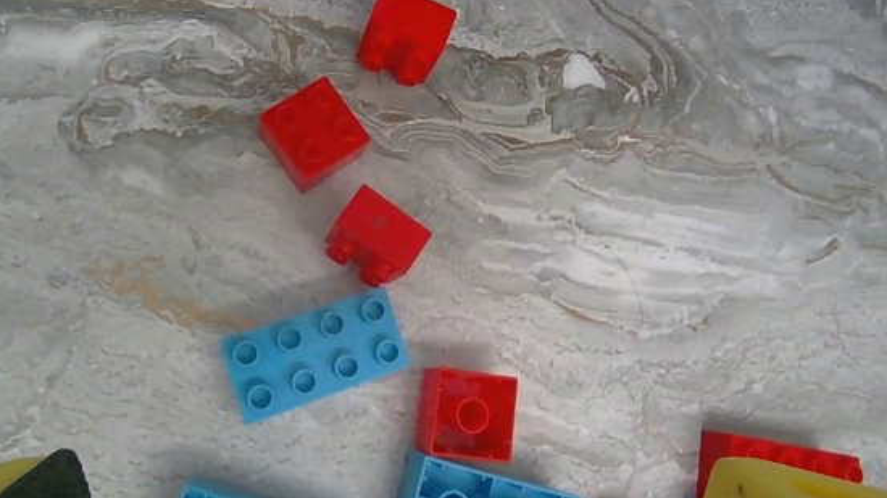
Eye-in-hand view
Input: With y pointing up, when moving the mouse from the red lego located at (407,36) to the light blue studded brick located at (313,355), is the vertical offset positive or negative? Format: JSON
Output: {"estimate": "negative"}
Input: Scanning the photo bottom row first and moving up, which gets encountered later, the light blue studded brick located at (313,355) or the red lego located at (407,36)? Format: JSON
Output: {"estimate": "the red lego"}
